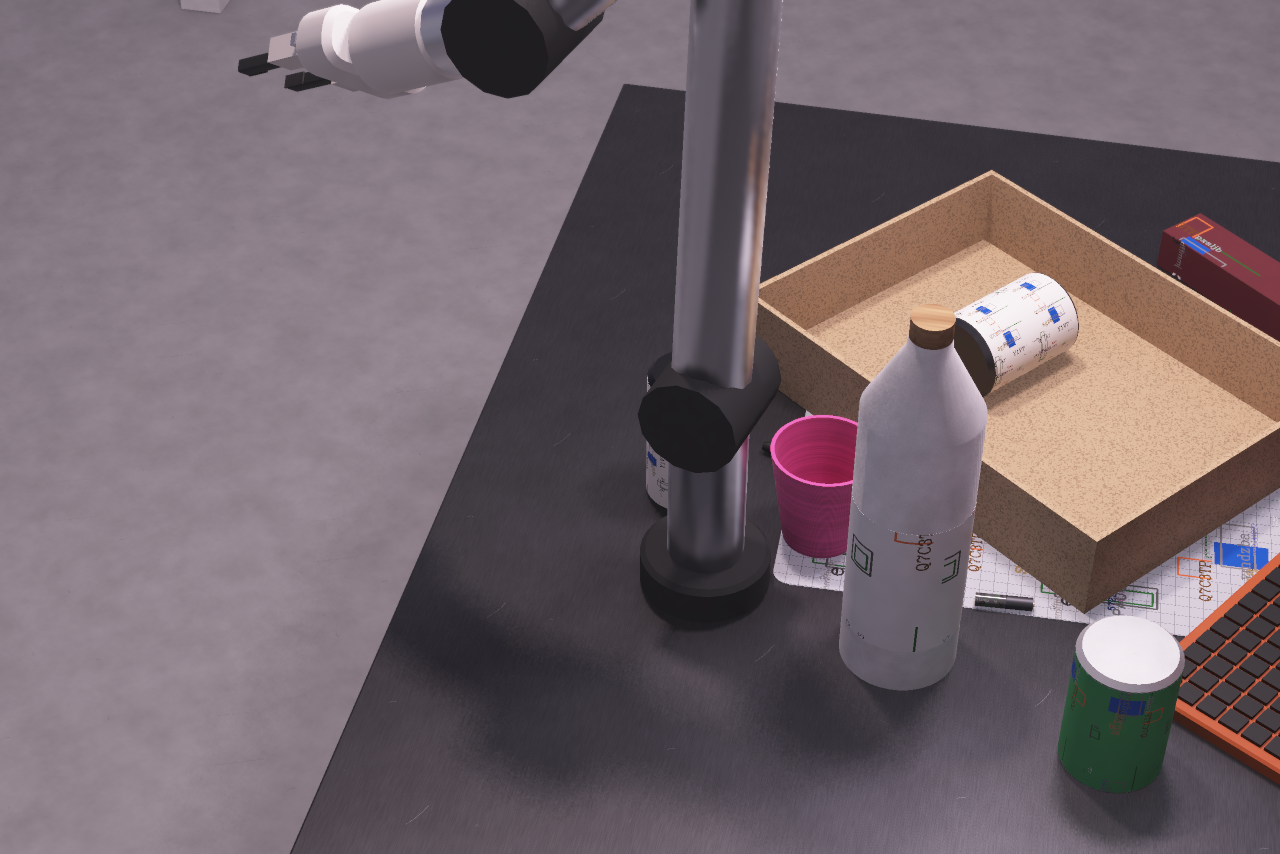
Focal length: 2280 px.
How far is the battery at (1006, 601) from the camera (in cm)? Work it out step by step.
True span ≈ 4.5 cm
Edges: (975, 598), (1034, 604)
Apparent span = sqrt((1034 - 975)^2 + (604 - 598)^2) = 59 px
Depth = focal length * true span / apparent span = 2280 * 4.5 / 59 = 173.9 cm
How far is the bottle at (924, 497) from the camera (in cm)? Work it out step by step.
True span ≈ 8.5 cm
Edges: (852, 491), (975, 502)
Apparent span = sqrt((975 - 852)^2 + (502 - 491)^2) = 123 px
Depth = focal length * true span / apparent span = 2280 * 8.5 / 123 = 157.6 cm
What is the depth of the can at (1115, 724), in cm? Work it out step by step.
True span ≈ 12.6 cm
Edges: (1102, 791), (1137, 617)
Apparent span = sqrt((1137 - 1102)^2 + (791 - 617)^2) = 177 px
Depth = focal length * true span / apparent span = 2280 * 12.6 / 177 = 162.3 cm
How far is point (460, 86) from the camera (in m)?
3.879
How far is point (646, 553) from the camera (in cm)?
174.4
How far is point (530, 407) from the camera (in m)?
1.934
